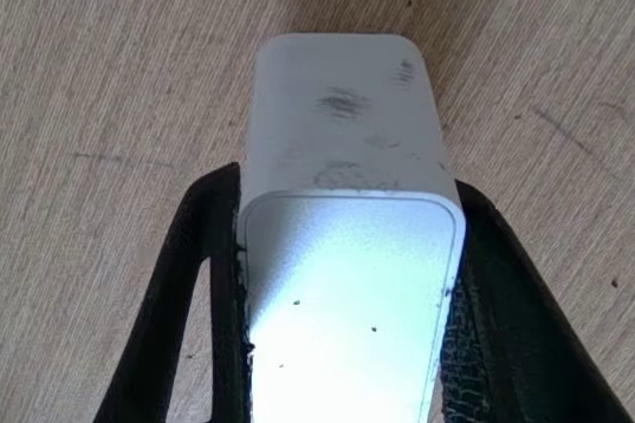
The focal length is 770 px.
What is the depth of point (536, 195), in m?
0.151
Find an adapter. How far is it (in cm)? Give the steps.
Pixel: (338, 312)
Edge pixels: (239, 259), (460, 259)
Span in the image = 460 - 239 = 221 px
Real span ≈ 3.0 cm
Depth = focal length · real span / span in the image = 770 · 3.0 / 221 = 10.5 cm
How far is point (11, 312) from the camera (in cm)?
17.0
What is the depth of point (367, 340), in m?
0.111
